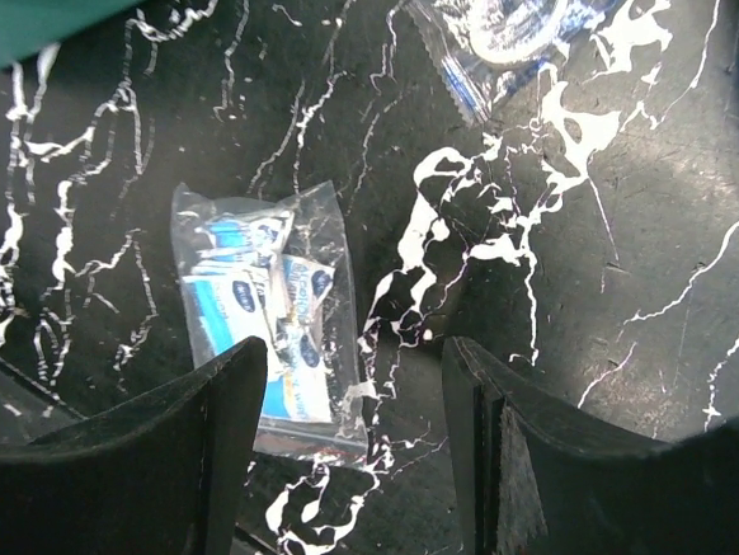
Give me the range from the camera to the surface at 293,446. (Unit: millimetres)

227 millimetres

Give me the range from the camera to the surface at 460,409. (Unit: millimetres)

118 millimetres

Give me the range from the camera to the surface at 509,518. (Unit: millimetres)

78 millimetres

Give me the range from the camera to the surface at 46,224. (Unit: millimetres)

257 millimetres

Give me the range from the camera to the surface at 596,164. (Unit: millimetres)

174 millimetres

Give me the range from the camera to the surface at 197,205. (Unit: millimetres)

216 millimetres

